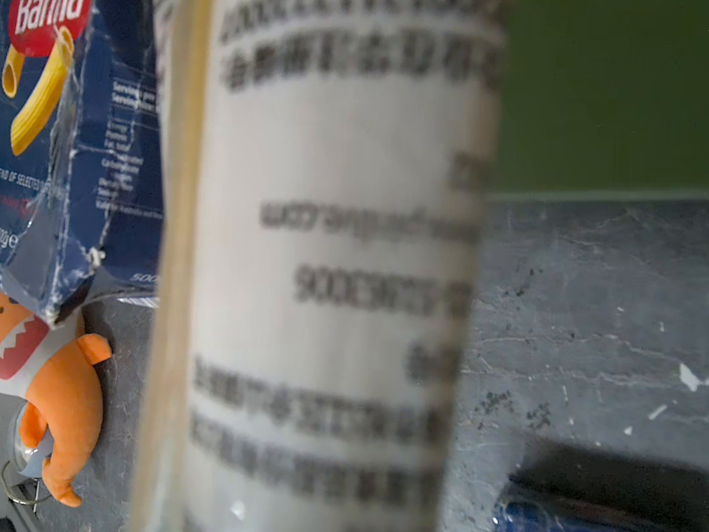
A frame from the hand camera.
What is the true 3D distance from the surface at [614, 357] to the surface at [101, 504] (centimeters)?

Roughly 48 centimeters

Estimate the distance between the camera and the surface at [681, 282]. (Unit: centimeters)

Roughly 21 centimeters

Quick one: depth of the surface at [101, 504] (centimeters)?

Roughly 42 centimeters

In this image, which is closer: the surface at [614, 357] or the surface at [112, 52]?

The surface at [112, 52]

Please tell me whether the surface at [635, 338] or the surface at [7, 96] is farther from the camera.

The surface at [635, 338]

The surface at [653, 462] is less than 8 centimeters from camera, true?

No

